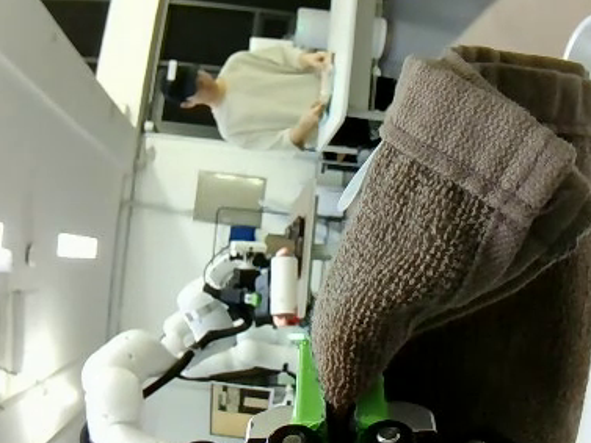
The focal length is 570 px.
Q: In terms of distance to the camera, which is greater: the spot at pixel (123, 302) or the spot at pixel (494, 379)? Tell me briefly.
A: The spot at pixel (123, 302), by depth.
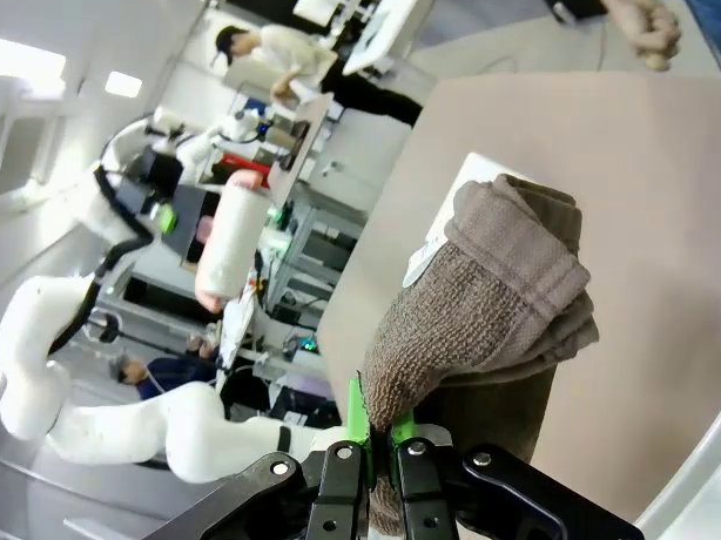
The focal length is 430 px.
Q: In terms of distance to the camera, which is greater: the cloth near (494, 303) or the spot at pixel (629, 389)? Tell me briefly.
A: The spot at pixel (629, 389), by depth.
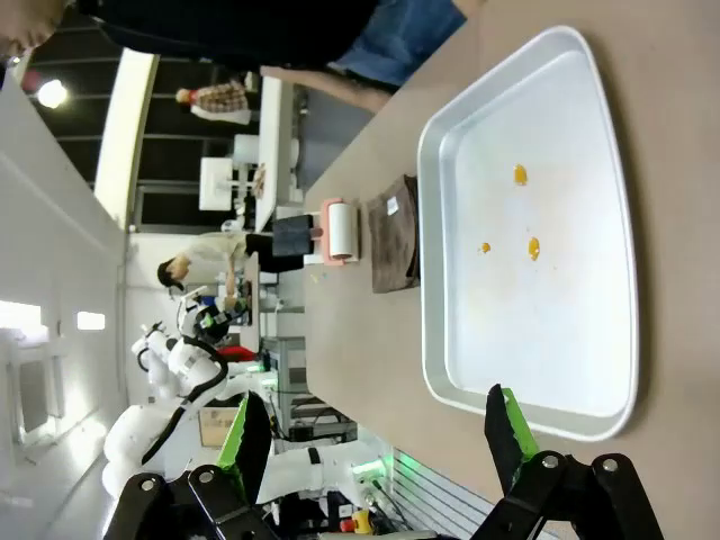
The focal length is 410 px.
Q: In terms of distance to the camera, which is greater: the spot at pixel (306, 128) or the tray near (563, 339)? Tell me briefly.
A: The spot at pixel (306, 128), by depth.
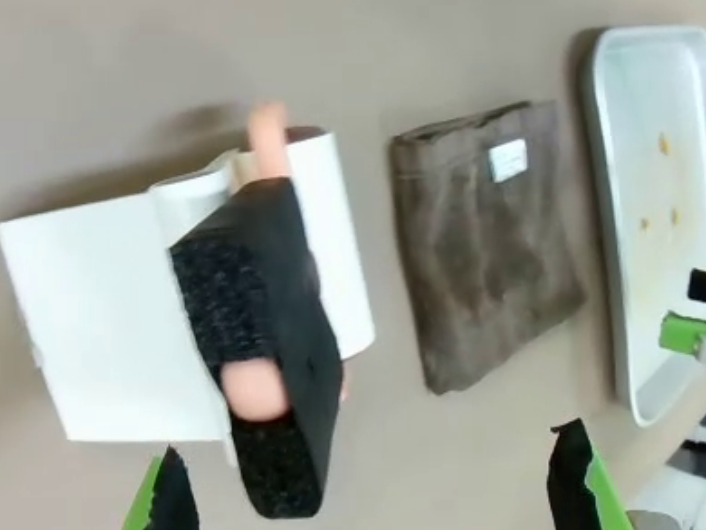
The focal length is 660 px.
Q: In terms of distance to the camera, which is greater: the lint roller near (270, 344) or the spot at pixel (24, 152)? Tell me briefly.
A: The spot at pixel (24, 152), by depth.
